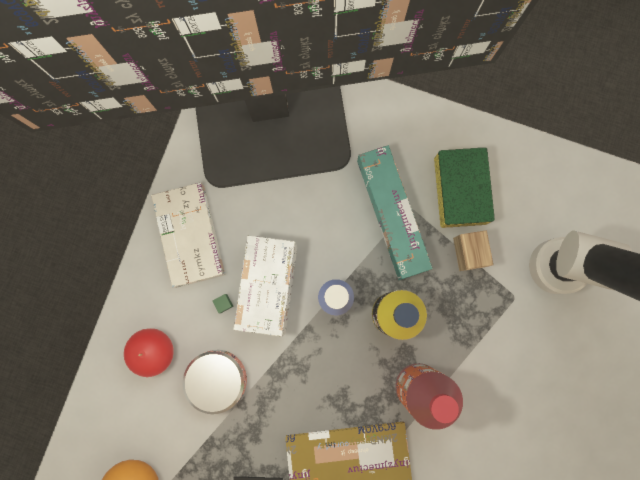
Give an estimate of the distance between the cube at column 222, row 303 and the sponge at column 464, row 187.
0.380m
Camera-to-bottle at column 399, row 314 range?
0.680m
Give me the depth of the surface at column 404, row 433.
0.780m
